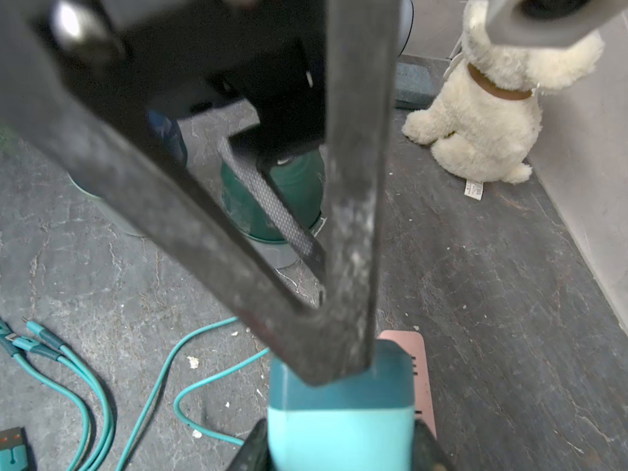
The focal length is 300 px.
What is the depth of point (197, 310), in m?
0.274
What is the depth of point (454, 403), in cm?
29.3
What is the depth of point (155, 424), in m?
0.230
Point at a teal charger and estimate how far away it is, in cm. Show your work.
Pixel: (339, 435)
Endpoints: (268, 434), (412, 434)
Size in pixels = 412 - 268 = 144 px
Physical size ≈ 3.7 cm
Depth = focal length · physical size / size in pixels = 300 · 3.7 / 144 = 7.7 cm
